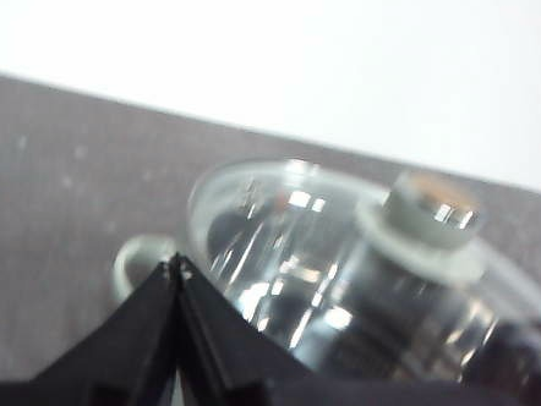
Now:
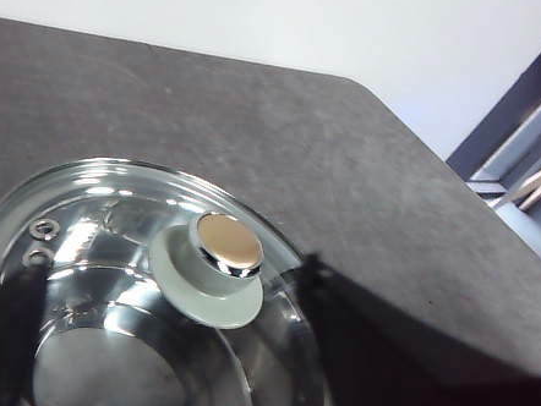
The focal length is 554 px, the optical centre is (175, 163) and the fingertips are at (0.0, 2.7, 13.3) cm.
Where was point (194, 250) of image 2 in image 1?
[407, 206]
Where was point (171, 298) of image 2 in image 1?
[386, 251]
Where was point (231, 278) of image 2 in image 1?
[450, 229]
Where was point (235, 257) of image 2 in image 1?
[453, 210]
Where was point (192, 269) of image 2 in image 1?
[406, 223]
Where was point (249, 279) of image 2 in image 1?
[469, 234]
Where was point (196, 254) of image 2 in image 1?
[410, 210]
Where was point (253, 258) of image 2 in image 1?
[470, 208]
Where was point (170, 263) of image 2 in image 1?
[382, 223]
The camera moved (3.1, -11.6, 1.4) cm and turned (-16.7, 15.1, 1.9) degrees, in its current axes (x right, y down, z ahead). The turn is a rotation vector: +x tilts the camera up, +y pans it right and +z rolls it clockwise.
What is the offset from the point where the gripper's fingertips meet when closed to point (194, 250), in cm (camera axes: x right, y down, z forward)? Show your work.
Match in image 1: (407, 206)
Lens distortion: small
With the camera's turn undone = (407, 206) rotated by (16.7, -15.1, -1.9) degrees = (250, 39)
Shift in y = 39 - 250 = -211 px
Pixels from centre = 39 - 163 = -124 px
Depth = (focal length * move down - pixels from centre * move ahead) / shift = (554 * (-11.6) - (-124) * 1.4) / (-211) = (-6426.4 - (-173.6)) / (-211) = -6252.8 / (-211) = 29.6 cm
Right of the camera = (x - centre x) * depth / focal length = (194 - 175) * 29.6 / 554 = 1.0 cm
Down from the camera = (y - centre y) * depth / focal length = (250 - 163) * 29.6 / 554 = 4.6 cm
Offset = (right, down, depth) - fingertips = (1.0, 4.6, 29.6) - (0.0, 2.7, 13.3) = (1.0, 1.9, 16.3) cm
If I closed now, would that point be between the fingertips? no
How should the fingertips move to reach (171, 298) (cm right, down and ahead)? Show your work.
Match in image 1: (386, 251)
Lens distortion: small
With the camera's turn undone = (386, 251) rotated by (16.7, -15.1, -1.9) degrees = (230, 83)
Shift in y = 83 - 298 = -215 px
Pixels from centre = 83 - 163 = -80 px
Depth = (focal length * move down - pixels from centre * move ahead) / shift = (554 * (-11.6) - (-80) * 1.4) / (-215) = (-6426.4 - (-112)) / (-215) = -6314.4 / (-215) = 29.4 cm
Right of the camera = (x - centre x) * depth / focal length = (171 - 175) * 29.4 / 554 = -0.2 cm
Down from the camera = (y - centre y) * depth / focal length = (298 - 163) * 29.4 / 554 = 7.2 cm
Offset = (right, down, depth) - fingertips = (-0.2, 7.2, 29.4) - (0.0, 2.7, 13.3) = (-0.2, 4.5, 16.1) cm
If I closed now, would that point be between the fingertips? no
